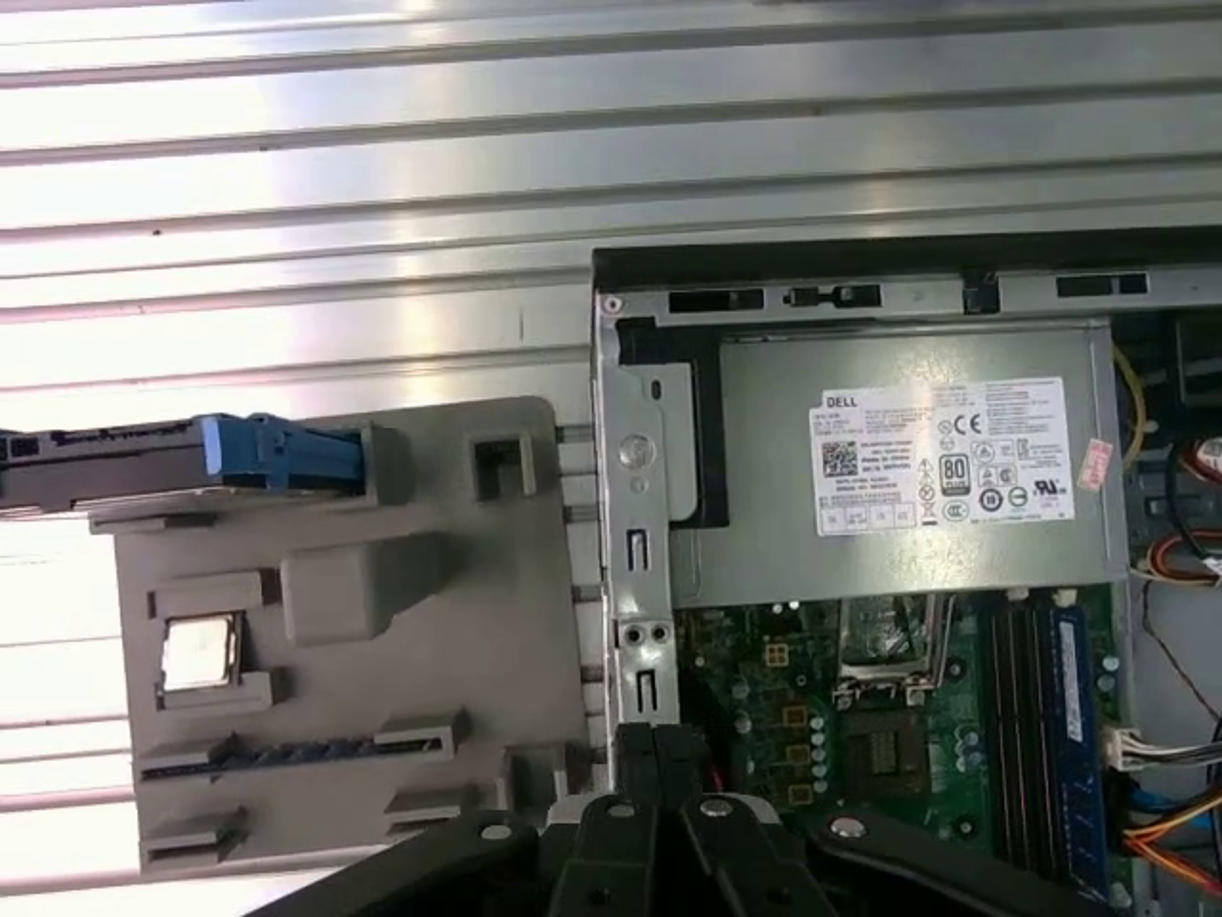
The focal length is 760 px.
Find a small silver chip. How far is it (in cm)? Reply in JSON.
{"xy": [201, 644], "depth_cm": 35.5}
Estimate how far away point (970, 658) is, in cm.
36.0
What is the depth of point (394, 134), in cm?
38.4
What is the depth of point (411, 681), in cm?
36.5
